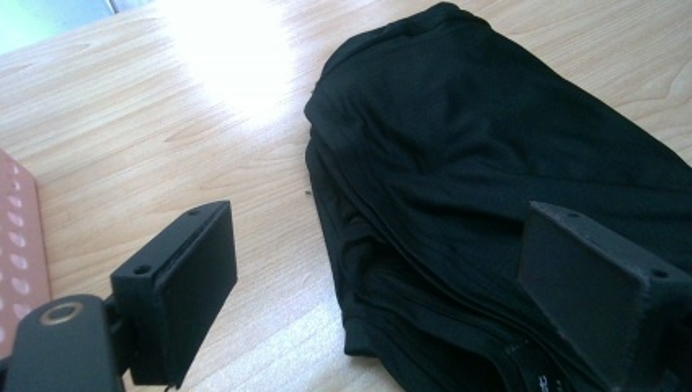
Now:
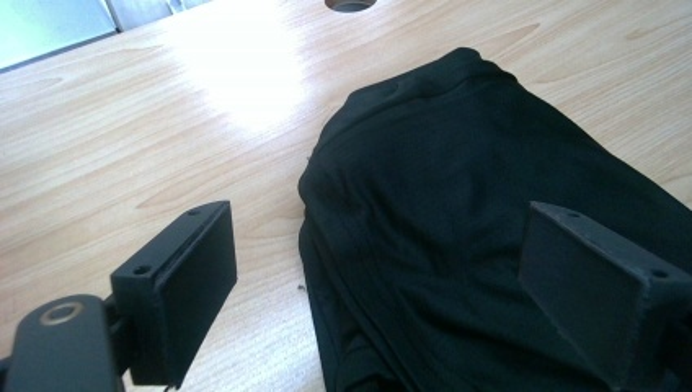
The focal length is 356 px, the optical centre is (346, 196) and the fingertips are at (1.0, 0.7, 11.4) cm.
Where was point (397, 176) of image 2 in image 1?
[386, 95]
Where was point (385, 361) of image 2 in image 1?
[377, 230]
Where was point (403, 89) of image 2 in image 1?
[391, 28]
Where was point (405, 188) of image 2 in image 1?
[393, 105]
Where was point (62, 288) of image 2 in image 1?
[106, 203]
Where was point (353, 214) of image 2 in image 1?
[350, 126]
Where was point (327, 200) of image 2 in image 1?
[328, 116]
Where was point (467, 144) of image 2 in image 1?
[444, 70]
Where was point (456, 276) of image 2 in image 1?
[435, 174]
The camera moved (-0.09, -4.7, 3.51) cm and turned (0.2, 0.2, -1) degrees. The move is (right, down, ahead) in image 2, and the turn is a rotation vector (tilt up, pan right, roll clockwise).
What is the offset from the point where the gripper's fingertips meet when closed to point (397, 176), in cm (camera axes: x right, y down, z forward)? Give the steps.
In image 1: (386, 95)
Lens distortion: small
With the camera's turn undone = (386, 95) rotated by (-0.2, -0.2, 1) degrees = (386, 97)
Parallax in y = 97 - 176 = -79 px
Pixels from centre = 97 - 196 = -99 px
Depth = (focal length * move down - pixels from centre * move ahead) / parallax = (356 * (-4.7) - (-99) * 3.51) / (-79) = (-1673.2 - (-347.49)) / (-79) = -1325.71 / (-79) = 16.8 cm
Right of the camera = (x - centre x) * depth / focal length = (397 - 346) * 16.8 / 356 = 2.4 cm
Down from the camera = (y - centre y) * depth / focal length = (176 - 196) * 16.8 / 356 = -0.9 cm
Offset = (right, down, depth) - fingertips = (2.4, -0.9, 16.8) - (1.0, 0.7, 11.4) = (1.4, -1.6, 5.4) cm
Would closing now pinch that exact spot? no
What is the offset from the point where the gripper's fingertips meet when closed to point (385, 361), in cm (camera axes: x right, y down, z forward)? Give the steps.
In image 1: (377, 230)
Lens distortion: small
With the camera's turn undone = (377, 230) rotated by (-0.2, -0.2, 1) degrees = (375, 232)
Parallax in y = 232 - 361 = -129 px
Pixels from centre = 232 - 196 = 36 px
Depth = (focal length * move down - pixels from centre * move ahead) / parallax = (356 * (-4.7) - 36 * 3.51) / (-129) = (-1673.2 - 126.36) / (-129) = -1799.56 / (-129) = 14.0 cm
Right of the camera = (x - centre x) * depth / focal length = (385 - 346) * 14.0 / 356 = 1.5 cm
Down from the camera = (y - centre y) * depth / focal length = (361 - 196) * 14.0 / 356 = 6.5 cm
Offset = (right, down, depth) - fingertips = (1.5, 6.5, 14.0) - (1.0, 0.7, 11.4) = (0.5, 5.8, 2.6) cm
Would closing now pinch that exact spot? no
